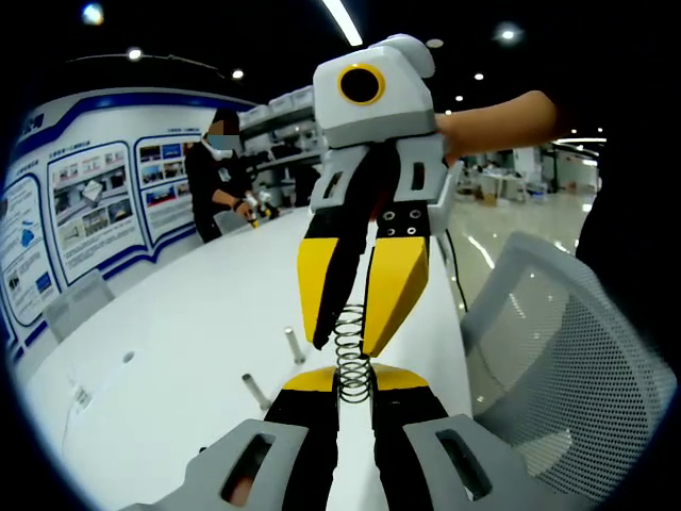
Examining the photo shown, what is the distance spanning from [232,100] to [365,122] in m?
3.54

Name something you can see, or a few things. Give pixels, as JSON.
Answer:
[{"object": "spring", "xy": [353, 356]}, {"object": "chair", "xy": [576, 351]}]

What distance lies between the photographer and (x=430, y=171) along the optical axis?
10.5 centimetres

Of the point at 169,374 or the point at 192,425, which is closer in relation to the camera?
the point at 192,425

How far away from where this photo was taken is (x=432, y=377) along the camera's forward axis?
0.23 m

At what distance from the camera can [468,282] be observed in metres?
1.67

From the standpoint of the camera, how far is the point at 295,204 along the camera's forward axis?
225.5 cm

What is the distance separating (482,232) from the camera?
2.71m

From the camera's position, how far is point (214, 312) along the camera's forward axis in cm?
42.9

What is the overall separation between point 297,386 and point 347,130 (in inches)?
5.75

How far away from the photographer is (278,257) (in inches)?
28.08

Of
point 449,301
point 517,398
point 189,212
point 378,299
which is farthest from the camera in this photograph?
point 189,212

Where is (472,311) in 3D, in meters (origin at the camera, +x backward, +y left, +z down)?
(-0.297, -0.190, 0.076)

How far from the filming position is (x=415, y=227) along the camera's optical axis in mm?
90

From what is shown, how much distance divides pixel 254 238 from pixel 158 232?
5.135 ft

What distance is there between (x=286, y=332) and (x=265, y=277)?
0.34 meters

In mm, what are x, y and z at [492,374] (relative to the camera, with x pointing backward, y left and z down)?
(-209, -178, 138)

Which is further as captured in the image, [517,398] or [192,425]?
[192,425]
